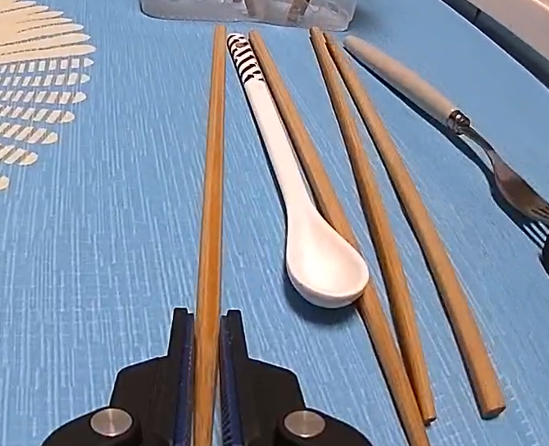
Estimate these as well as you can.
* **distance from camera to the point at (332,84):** 9.6 inches.
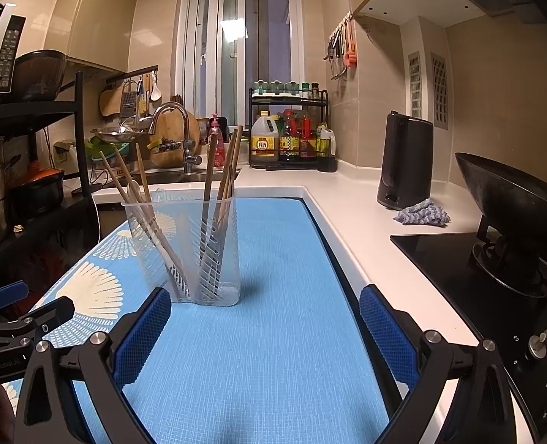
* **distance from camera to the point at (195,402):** 6.4 inches.
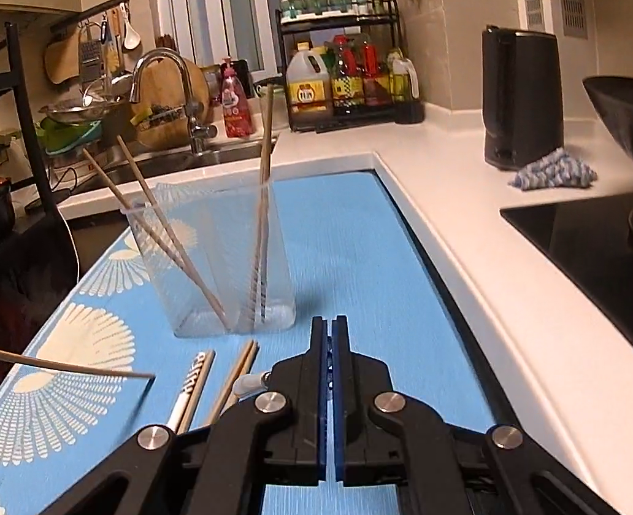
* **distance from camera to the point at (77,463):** 9.4 inches.
